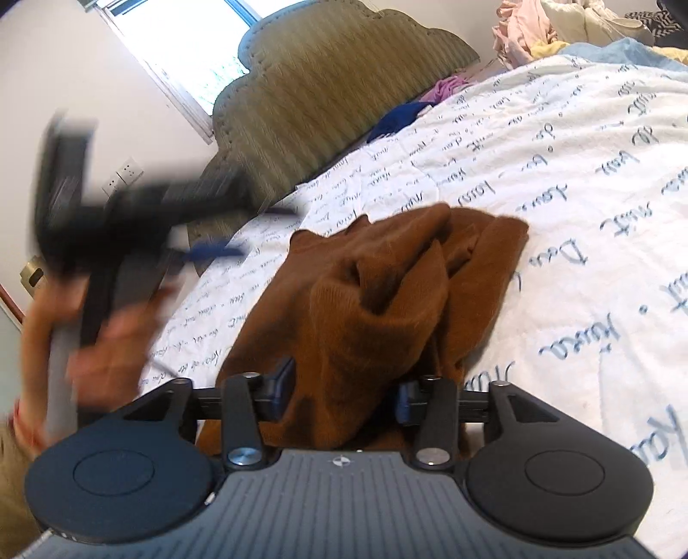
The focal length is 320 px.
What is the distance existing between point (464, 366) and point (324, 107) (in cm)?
141.3

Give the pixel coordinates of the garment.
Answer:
(387, 301)

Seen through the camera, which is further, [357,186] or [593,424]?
[357,186]

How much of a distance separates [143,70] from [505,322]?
156.5 cm

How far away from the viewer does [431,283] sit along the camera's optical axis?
0.160 m

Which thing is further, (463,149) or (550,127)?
(463,149)

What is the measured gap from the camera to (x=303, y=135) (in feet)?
4.137

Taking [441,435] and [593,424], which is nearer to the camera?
[441,435]

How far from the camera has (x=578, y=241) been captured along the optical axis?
0.158 m

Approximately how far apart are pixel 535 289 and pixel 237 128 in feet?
4.231

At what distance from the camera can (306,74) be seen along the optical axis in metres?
1.207

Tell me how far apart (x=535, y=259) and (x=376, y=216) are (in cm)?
24.0

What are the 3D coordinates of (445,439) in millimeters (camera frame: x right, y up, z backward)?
(23, -34, -62)

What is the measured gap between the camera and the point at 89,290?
14.2cm

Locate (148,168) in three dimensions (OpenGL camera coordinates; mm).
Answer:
(-772, 478, -1060)

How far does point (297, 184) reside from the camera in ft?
4.237

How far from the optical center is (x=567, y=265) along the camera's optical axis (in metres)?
0.154

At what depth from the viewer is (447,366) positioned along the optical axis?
142 mm
